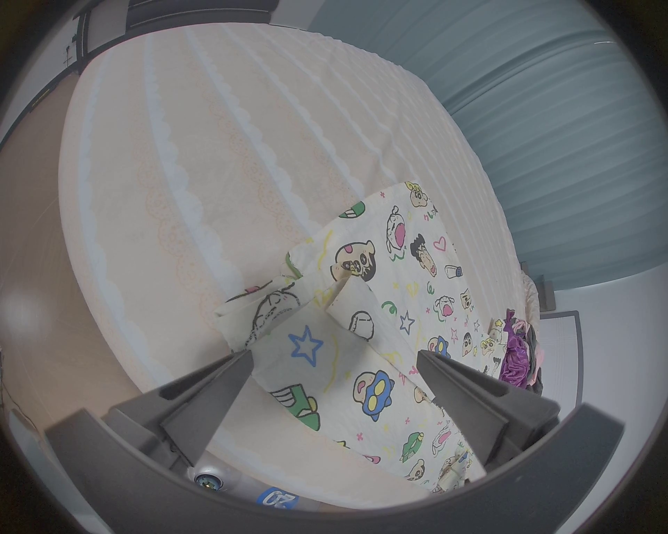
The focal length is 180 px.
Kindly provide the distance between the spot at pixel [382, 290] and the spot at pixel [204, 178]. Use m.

0.182 metres

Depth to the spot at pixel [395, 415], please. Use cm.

14.5 centimetres

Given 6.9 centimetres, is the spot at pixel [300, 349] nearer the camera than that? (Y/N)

N

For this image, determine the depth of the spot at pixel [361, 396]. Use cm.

13.0 centimetres

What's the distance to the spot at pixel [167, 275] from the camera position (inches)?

3.5 inches

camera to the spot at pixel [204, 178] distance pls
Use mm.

110 millimetres

